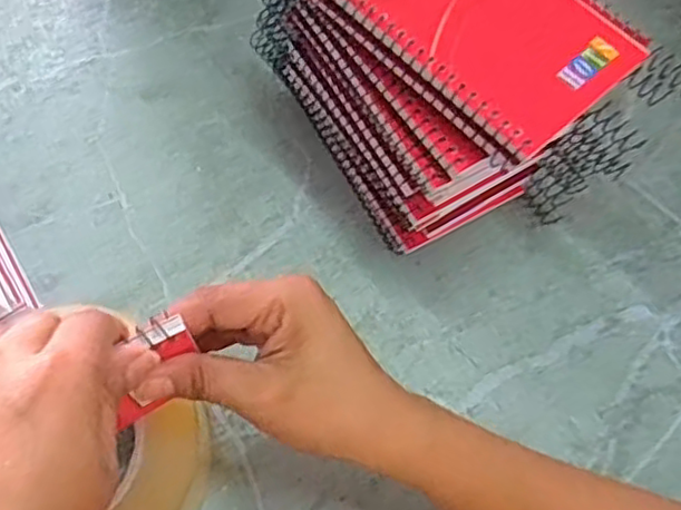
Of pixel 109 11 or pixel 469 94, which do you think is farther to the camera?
pixel 109 11

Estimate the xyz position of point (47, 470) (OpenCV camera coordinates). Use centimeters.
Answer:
(-8.3, 6.0, 20.6)

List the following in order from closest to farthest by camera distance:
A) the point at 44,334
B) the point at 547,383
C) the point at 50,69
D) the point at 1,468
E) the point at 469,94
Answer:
1. the point at 1,468
2. the point at 44,334
3. the point at 469,94
4. the point at 547,383
5. the point at 50,69

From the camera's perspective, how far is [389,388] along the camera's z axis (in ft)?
1.021

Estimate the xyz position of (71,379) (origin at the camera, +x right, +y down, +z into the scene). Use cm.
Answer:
(-8.2, 3.7, 22.1)

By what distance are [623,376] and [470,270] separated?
0.098 m

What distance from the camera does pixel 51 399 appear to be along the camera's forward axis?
21.4 centimetres

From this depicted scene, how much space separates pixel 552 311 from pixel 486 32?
0.168 meters

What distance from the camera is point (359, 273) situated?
16.84 inches

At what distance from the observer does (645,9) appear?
51.5 centimetres

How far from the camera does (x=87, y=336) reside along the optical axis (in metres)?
0.240

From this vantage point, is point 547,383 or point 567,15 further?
point 547,383

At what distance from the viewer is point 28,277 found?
0.420 metres

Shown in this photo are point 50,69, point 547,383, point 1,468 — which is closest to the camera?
point 1,468

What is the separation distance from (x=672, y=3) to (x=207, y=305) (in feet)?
1.313

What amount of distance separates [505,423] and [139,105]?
0.295 meters

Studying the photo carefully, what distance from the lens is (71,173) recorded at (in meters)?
0.448

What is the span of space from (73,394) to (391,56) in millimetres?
207

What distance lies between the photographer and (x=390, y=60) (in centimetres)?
34.0

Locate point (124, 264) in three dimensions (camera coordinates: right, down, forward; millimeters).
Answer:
(-128, 5, 426)

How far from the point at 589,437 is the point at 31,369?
0.291 metres

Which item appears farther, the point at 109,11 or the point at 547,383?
the point at 109,11

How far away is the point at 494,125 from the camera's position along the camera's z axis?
0.317 meters
